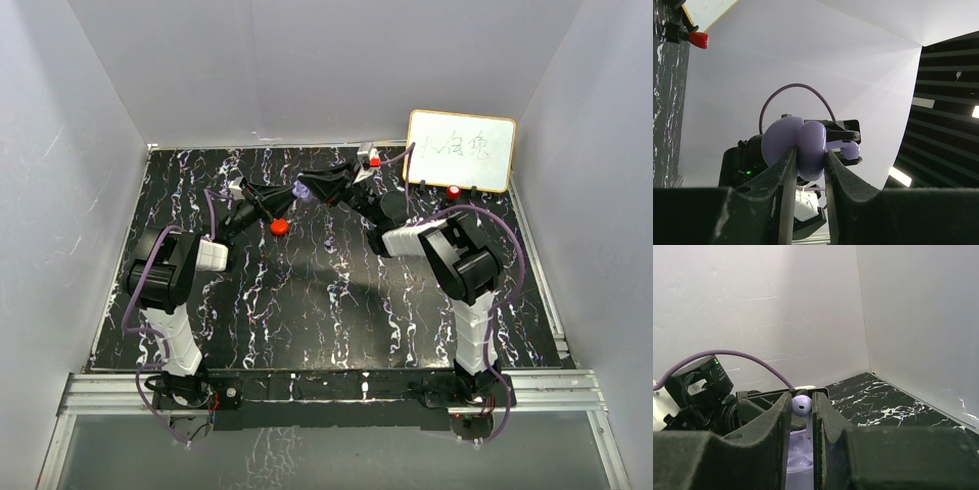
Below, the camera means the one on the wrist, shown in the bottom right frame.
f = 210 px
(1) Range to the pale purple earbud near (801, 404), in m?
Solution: approximately 0.142 meters
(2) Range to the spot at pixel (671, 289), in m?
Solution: approximately 0.550 meters
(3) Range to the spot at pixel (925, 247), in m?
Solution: approximately 0.460 meters
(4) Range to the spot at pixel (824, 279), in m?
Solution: approximately 0.668 meters
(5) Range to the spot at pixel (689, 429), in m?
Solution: approximately 0.284 meters
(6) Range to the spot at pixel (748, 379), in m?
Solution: approximately 0.677 meters
